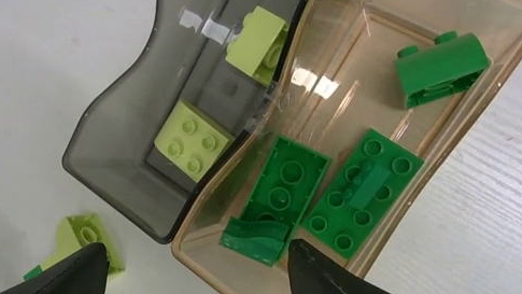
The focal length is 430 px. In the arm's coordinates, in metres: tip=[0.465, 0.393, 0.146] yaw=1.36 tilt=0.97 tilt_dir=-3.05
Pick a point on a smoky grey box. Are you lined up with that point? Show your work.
Smoky grey box: at (108, 154)
Going straight down, the gripper lands at: (263, 235)
Gap right in the picture ≈ -0.094 m
Gap up in the picture ≈ 0.048 m
Picture right, in the arm's axes = (cos(yaw), sin(yaw)) = (cos(1.36), sin(1.36)) = (0.209, 0.978)
Picture up, in the arm's axes = (-sin(yaw), cos(yaw)) = (-0.978, 0.209)
Move = gap right × picture right + gap up × picture up = -0.094 × (0.209, 0.978) + 0.048 × (-0.978, 0.209) = (-0.067, -0.082) m
Target = tip + move = (0.465, 0.393) + (-0.067, -0.082) = (0.398, 0.311) m
Length of the move = √((-0.067)² + (-0.082)²) = 0.106 m
Lined up (within 0.02 m)? 0.106 ≥ 0.02, so no
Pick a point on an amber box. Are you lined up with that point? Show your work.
Amber box: at (361, 52)
Going straight down, the gripper lands at: (263, 235)
Gap right in the picture ≈ 0.049 m
Gap up in the picture ≈ 0.097 m
Picture right, in the arm's axes = (cos(yaw), sin(yaw)) = (cos(1.36), sin(1.36)) = (0.209, 0.978)
Picture up, in the arm's axes = (-sin(yaw), cos(yaw)) = (-0.978, 0.209)
Move = gap right × picture right + gap up × picture up = 0.049 × (0.209, 0.978) + 0.097 × (-0.978, 0.209) = (-0.085, 0.068) m
Target = tip + move = (0.465, 0.393) + (-0.085, 0.068) = (0.380, 0.461) m
Length of the move = √((-0.085)² + 0.068²) = 0.109 m
Lined up (within 0.02 m)? 0.109 ≥ 0.02, so no
